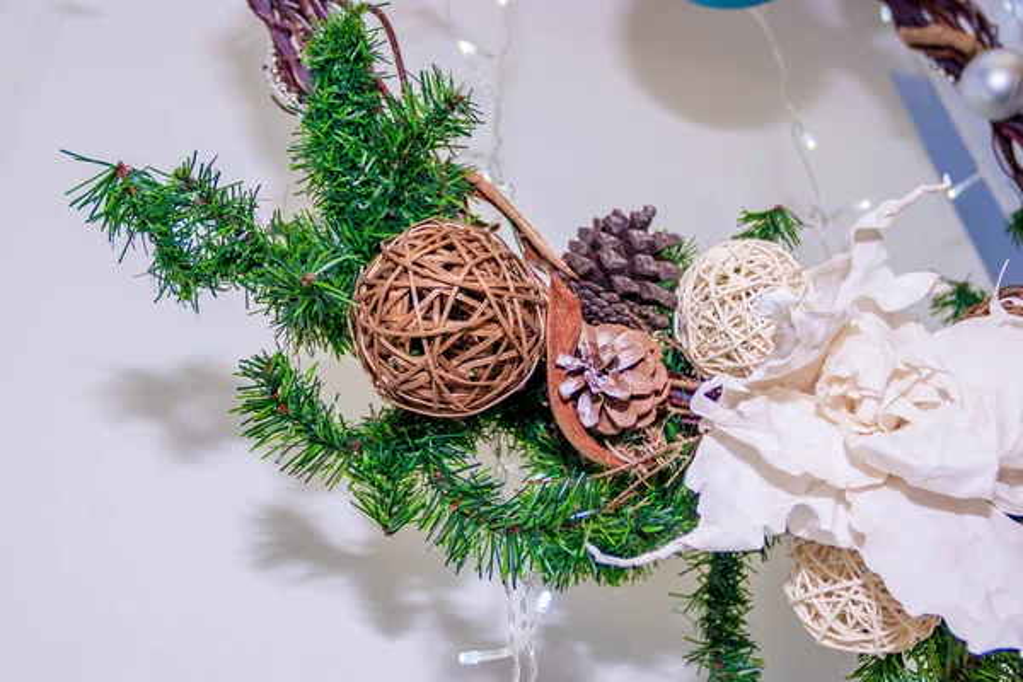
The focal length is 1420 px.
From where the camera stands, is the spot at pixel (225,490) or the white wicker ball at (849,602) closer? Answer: Going with the white wicker ball at (849,602).
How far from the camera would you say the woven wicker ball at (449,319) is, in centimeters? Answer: 56 centimeters from the camera.
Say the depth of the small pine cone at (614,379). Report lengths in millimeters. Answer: It's 575 millimeters away.
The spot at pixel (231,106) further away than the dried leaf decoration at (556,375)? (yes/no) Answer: Yes
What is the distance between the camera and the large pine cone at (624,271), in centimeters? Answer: 61 centimeters, roughly.
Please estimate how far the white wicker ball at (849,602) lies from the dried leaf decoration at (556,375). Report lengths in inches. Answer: ~6 inches
